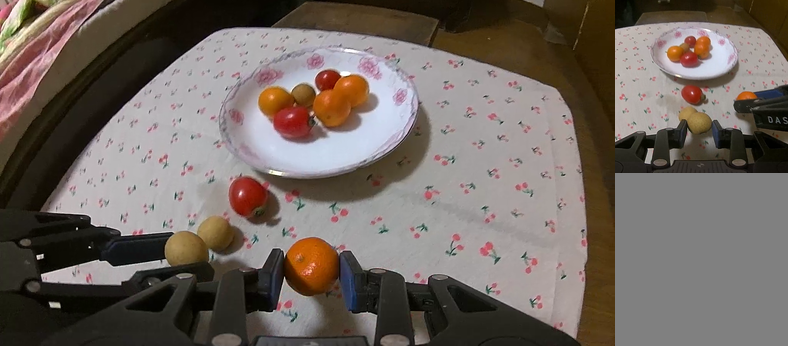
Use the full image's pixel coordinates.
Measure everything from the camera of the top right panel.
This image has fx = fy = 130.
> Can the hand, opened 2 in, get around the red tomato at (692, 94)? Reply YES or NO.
YES
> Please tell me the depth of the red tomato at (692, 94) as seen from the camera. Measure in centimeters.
22 cm
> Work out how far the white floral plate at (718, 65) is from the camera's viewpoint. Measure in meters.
0.29 m
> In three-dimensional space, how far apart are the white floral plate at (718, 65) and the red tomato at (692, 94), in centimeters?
11 cm
